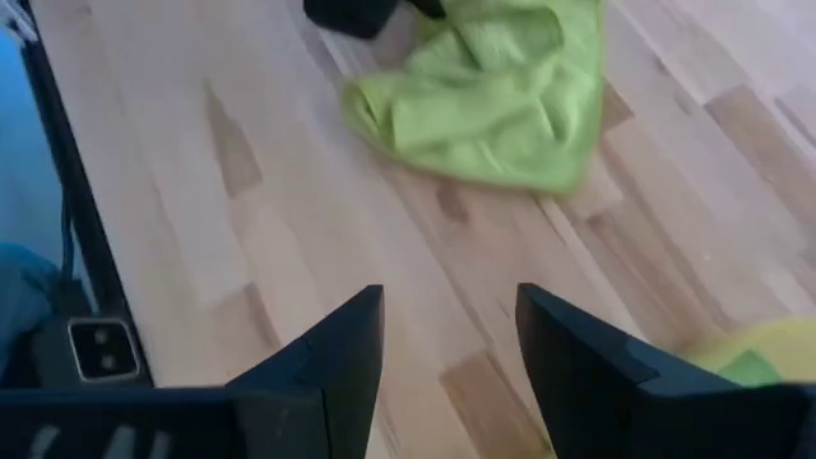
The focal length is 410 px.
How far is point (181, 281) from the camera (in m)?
0.31
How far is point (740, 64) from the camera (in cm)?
30.8
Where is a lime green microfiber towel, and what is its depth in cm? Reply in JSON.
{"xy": [482, 115], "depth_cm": 29.7}
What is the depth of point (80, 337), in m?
0.26
